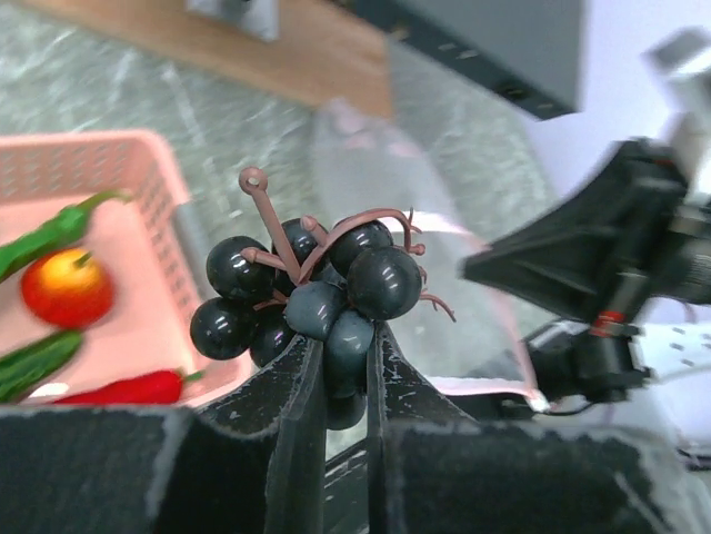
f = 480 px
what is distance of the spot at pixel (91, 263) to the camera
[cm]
32.5 centimeters.
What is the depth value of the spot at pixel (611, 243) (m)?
0.260 meters.
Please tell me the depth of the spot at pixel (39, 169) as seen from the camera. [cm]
35.1 centimeters.
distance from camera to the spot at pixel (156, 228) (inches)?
15.9 inches.
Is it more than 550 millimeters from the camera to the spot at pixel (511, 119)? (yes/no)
Yes.
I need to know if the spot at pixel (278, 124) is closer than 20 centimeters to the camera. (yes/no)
No.
